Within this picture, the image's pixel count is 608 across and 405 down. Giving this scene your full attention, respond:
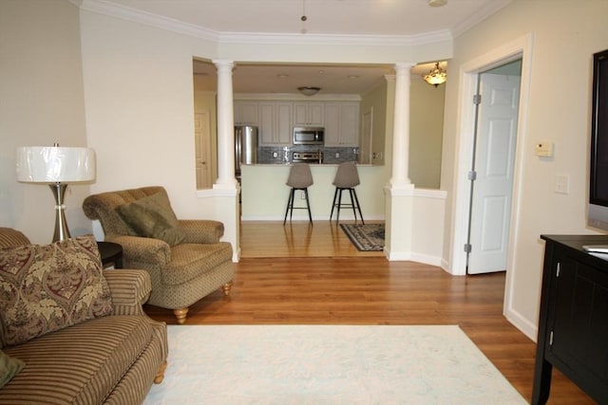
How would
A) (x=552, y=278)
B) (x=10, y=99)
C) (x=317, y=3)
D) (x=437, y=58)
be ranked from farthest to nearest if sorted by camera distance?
(x=437, y=58) > (x=317, y=3) > (x=10, y=99) > (x=552, y=278)

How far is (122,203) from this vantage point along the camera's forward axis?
2951mm

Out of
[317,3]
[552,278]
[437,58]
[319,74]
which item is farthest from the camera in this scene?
[319,74]

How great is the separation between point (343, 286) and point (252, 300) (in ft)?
2.80

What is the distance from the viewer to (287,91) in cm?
783

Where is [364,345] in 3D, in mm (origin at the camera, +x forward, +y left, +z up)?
(2459, -383, -910)

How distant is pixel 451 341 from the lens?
2516 millimetres

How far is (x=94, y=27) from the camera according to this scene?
130 inches

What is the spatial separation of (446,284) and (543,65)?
2008 millimetres

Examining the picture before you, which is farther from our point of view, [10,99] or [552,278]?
[10,99]

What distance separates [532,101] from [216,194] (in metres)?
3.00

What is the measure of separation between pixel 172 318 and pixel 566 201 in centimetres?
273

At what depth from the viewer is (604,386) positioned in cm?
150

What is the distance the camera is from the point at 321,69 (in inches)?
220

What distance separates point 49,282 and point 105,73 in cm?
236

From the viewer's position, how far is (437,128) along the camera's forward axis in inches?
245

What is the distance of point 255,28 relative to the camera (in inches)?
151

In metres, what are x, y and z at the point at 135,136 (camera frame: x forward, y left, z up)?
(3.58, 1.56, 0.61)

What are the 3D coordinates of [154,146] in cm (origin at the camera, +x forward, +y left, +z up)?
(368, 142, 53)

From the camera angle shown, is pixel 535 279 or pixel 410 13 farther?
pixel 410 13

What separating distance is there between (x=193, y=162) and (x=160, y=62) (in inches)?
39.2

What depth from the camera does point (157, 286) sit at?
2.71 m
